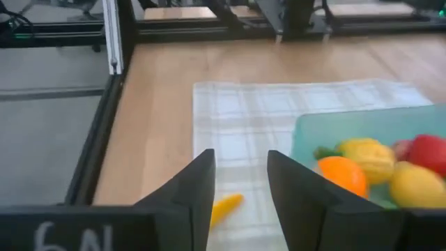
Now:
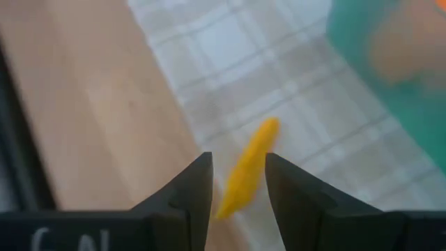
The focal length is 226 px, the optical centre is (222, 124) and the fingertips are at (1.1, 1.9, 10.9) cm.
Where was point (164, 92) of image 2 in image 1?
[188, 157]
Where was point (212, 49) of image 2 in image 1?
[225, 147]
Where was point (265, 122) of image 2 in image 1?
[235, 195]
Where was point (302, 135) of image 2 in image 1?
[252, 212]
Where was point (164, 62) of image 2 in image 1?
[196, 142]
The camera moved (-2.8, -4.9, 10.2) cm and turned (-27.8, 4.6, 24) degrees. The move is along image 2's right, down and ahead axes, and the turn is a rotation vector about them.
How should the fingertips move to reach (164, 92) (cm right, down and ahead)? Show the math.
Same point in image 1: (188, 157)
Lens distortion: small
Without the rotation = (188, 157) rotated by (27.8, -4.6, -24) degrees = (161, 63)
Parallax in y = 63 − 92 = -29 px
Pixels from centre = 63 − 124 = -61 px
Depth = (focal length × move down − pixels from centre × move ahead) ÷ parallax = (226 × (-4.9) − (-61) × 10.2) ÷ (-29) = (-1107.4 − (-622.2)) ÷ (-29) = -485.2 ÷ (-29) = 16.7 cm
Right of the camera = (x − centre x) × depth ÷ focal length = (164 − 222) × 16.7 ÷ 226 = -4.3 cm
Down from the camera = (y − centre y) × depth ÷ focal length = (92 − 124) × 16.7 ÷ 226 = -2.4 cm
From the fingertips = (right, down, depth) − fingertips = (-4.3, -2.4, 16.7) − (1.1, 1.9, 10.9) = (-5.4, -4.3, 5.8) cm
Is that point where the fingertips would close? no
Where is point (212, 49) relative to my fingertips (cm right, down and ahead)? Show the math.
Same point in image 1: (225, 147)
Lens distortion: small
Without the rotation = (225, 147) rotated by (27.8, -4.6, -24) degrees = (192, 37)
Parallax in x = 192 − 212 = -20 px
Pixels from centre = 192 − 222 = -30 px
Depth = (focal length × move right − pixels from centre × move ahead) ÷ parallax = (226 × (-2.8) − (-30) × 10.2) ÷ (-20) = (-632.8 − (-306)) ÷ (-20) = -326.8 ÷ (-20) = 16.3 cm
Right of the camera = (x − centre x) × depth ÷ focal length = (212 − 222) × 16.3 ÷ 226 = -0.7 cm
Down from the camera = (y − centre y) × depth ÷ focal length = (49 − 124) × 16.3 ÷ 226 = -5.4 cm
From the fingertips = (right, down, depth) − fingertips = (-0.7, -5.4, 16.3) − (1.1, 1.9, 10.9) = (-1.8, -7.3, 5.4) cm
Is that point where the fingertips would close? no
